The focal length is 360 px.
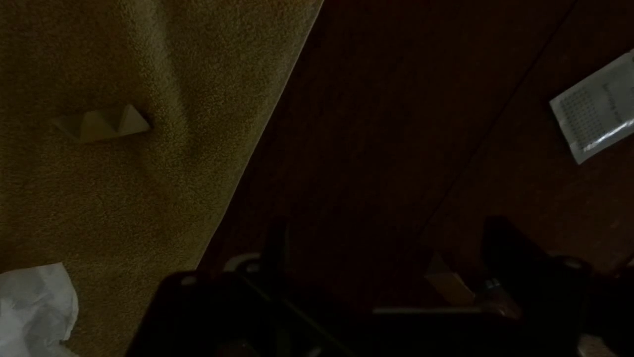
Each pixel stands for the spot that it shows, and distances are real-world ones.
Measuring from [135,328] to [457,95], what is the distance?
14.38 inches

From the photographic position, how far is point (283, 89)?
28.5cm

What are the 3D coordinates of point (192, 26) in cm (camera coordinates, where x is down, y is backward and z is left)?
(-11.2, -26.3, 9.2)

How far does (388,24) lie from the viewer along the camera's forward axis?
0.269 metres

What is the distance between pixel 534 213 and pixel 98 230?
1.250 ft

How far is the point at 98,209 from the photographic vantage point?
12.21 inches

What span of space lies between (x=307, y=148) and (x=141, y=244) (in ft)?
0.556

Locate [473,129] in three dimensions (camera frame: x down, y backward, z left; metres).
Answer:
(-0.042, -0.296, -0.125)

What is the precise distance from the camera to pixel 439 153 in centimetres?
30.3

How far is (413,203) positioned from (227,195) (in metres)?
0.161

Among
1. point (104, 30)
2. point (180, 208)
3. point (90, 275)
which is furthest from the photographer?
point (90, 275)

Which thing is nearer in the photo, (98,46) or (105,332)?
(98,46)

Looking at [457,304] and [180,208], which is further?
[457,304]

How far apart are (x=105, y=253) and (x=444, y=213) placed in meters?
0.303

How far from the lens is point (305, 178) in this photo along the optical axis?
12.24 inches

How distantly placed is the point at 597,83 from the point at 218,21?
290 mm

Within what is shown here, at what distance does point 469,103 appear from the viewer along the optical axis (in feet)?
0.947

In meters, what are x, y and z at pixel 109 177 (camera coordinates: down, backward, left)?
(-0.003, -0.300, 0.173)

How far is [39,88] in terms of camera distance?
27.7cm

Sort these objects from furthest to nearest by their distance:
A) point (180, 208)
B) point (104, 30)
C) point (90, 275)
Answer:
point (90, 275) > point (180, 208) > point (104, 30)

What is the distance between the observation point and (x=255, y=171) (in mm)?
308

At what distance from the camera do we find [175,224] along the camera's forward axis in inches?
12.34

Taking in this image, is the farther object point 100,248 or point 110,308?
point 110,308
